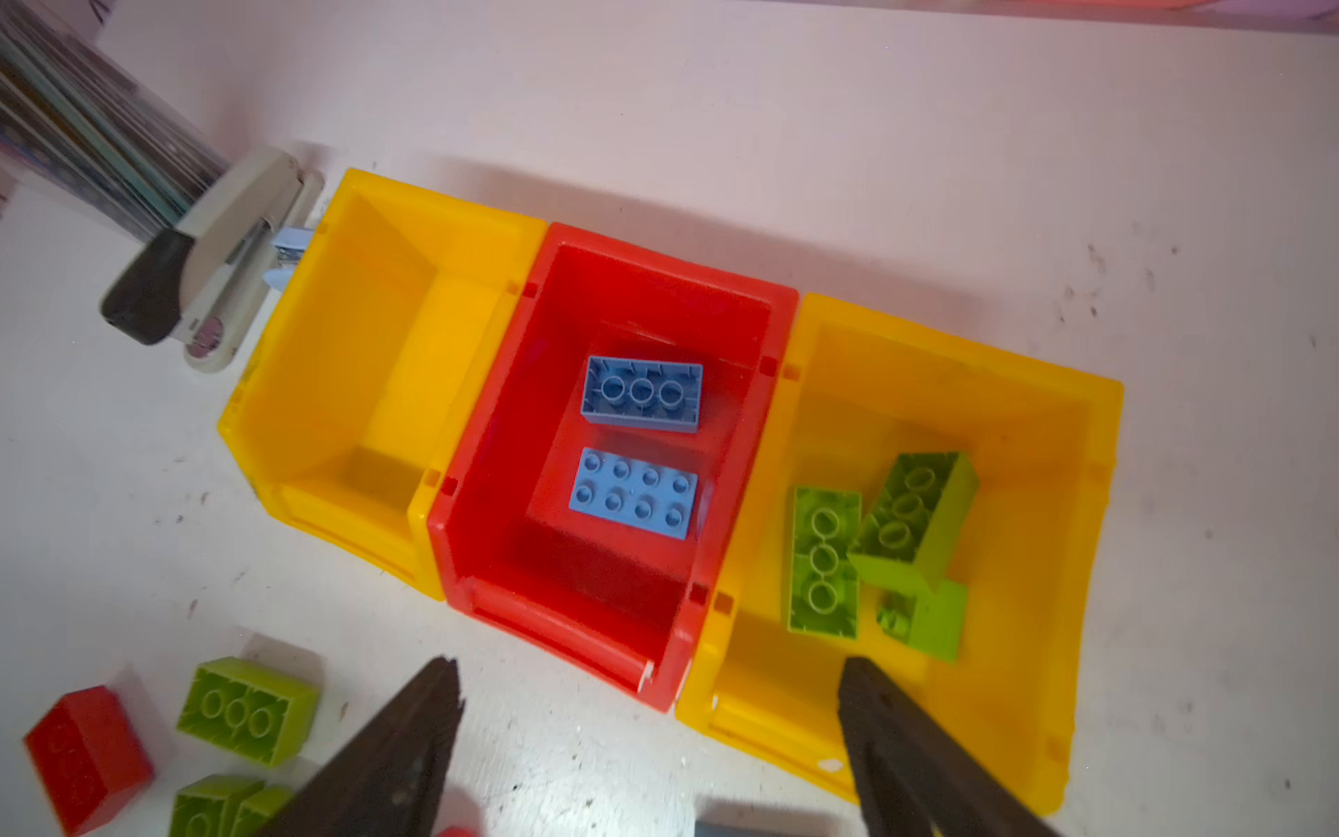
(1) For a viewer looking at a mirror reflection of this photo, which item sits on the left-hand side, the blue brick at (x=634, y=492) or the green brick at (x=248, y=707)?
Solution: The blue brick.
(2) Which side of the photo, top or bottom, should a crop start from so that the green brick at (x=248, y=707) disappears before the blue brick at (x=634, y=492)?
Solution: Bottom.
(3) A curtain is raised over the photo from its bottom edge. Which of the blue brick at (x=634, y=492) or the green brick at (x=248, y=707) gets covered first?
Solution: The green brick.
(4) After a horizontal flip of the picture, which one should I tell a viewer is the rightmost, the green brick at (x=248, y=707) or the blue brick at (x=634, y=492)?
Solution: The green brick.
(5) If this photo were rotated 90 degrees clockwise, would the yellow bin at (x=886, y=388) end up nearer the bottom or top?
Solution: Bottom.
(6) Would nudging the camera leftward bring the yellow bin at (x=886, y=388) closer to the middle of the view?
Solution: No.
